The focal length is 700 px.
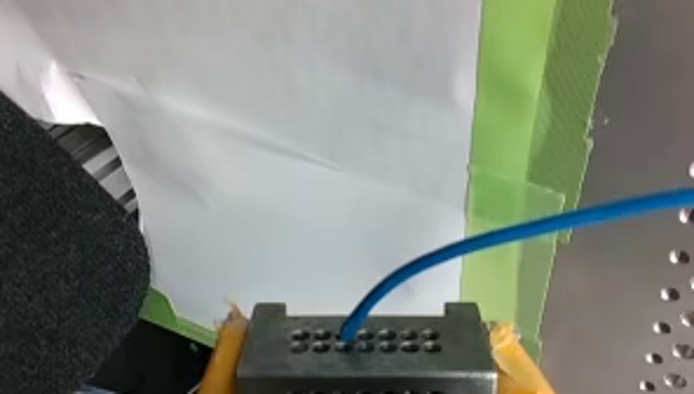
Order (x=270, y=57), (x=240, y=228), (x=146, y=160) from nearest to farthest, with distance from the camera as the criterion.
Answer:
(x=270, y=57) < (x=240, y=228) < (x=146, y=160)

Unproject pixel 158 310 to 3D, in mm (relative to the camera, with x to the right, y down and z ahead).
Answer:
(-146, 88, 542)

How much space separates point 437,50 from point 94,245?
0.310m

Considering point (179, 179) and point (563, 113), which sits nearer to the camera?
point (563, 113)

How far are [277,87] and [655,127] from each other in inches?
6.47

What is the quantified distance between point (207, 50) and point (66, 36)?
0.371 ft

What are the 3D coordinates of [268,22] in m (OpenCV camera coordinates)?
(-0.033, -0.074, 0.305)

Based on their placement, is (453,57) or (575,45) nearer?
(575,45)

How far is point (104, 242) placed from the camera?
48.2 cm

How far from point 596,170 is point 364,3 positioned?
0.104 m

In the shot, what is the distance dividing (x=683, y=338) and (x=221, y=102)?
0.238 meters

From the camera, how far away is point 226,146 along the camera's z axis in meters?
0.380

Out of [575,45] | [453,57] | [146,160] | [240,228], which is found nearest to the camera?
[575,45]

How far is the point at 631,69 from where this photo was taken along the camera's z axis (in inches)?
8.82

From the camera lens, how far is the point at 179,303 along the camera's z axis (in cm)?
51.8

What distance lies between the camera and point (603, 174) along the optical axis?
0.253m

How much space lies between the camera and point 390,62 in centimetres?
27.6

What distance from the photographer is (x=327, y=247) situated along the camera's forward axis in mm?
375

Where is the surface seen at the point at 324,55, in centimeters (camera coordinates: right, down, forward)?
(-0.9, -5.8, 29.6)

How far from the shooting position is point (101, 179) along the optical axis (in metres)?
0.497

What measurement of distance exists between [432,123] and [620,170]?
7.3 cm

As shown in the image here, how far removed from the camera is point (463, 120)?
0.271 metres

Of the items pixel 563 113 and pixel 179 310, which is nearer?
pixel 563 113
